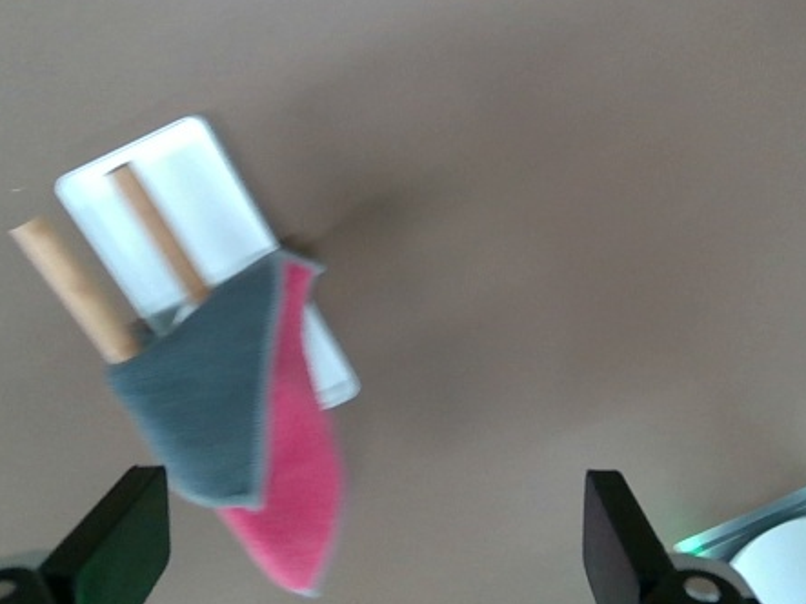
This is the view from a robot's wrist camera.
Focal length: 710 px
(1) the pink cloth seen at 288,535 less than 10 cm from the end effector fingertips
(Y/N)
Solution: N
